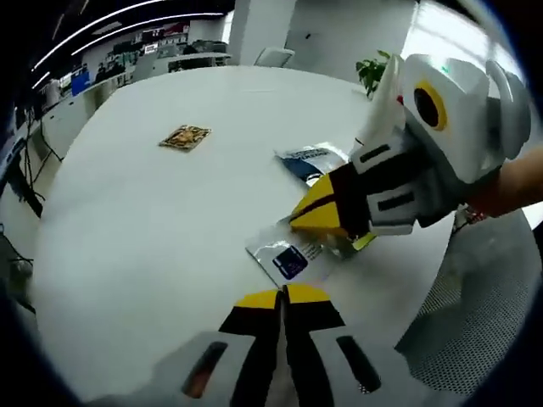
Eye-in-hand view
The distance between the lens and pixel <197, 62> is 2116 millimetres.
Checking pixel <312, 69> against pixel <325, 281>, the farther from the camera turns out to be pixel <312, 69>.
As for pixel <283, 69> and pixel <261, 146>, the farther away is pixel <283, 69>.
Comparing how far pixel <226, 97> and pixel <209, 214> are from the camera, the nearer is pixel <209, 214>.
Pixel <283, 69> and pixel <197, 62> sit about 2403 millimetres from each other.
